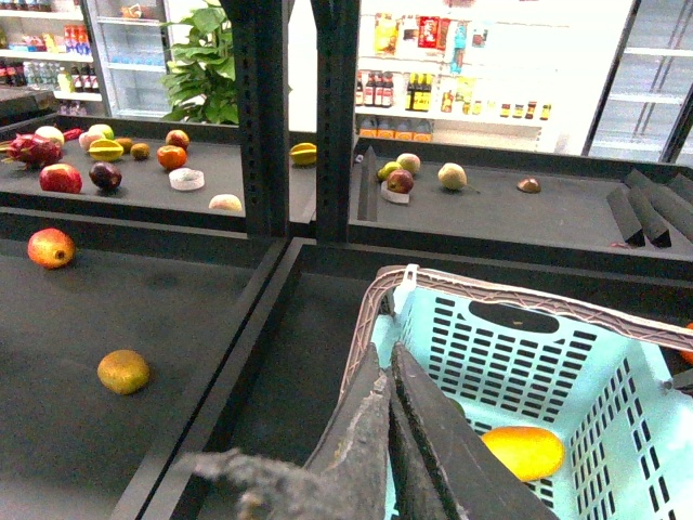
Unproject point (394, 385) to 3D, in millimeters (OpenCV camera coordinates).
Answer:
(10, 24, 87)

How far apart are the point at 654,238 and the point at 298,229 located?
35.73 inches

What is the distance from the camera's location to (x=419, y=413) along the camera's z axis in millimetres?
77

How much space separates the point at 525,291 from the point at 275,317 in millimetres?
479

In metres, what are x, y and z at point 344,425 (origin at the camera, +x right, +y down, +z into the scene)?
(0.000, 0.027, 0.074)

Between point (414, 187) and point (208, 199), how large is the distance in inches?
25.81

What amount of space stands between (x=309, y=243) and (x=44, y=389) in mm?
507

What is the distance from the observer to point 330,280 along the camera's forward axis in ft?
2.93

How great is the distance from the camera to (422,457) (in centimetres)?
7.2

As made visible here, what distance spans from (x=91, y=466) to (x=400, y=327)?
406 mm

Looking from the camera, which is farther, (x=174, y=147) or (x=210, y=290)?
(x=174, y=147)

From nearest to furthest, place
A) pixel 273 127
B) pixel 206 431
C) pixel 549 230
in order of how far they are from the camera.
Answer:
pixel 206 431, pixel 273 127, pixel 549 230

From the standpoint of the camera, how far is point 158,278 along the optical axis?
862mm

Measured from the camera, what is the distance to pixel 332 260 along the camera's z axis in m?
0.89

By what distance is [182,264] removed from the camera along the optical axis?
90.7 cm

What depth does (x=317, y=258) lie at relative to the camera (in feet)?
2.94

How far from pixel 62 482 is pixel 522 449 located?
0.53 metres

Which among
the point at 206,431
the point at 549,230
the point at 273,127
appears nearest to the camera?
the point at 206,431

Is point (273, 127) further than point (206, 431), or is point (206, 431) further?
point (273, 127)

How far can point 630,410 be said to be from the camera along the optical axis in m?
0.43

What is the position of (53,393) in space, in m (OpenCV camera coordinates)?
(-0.416, 0.182, 0.609)

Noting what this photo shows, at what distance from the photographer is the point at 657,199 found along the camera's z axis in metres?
1.37
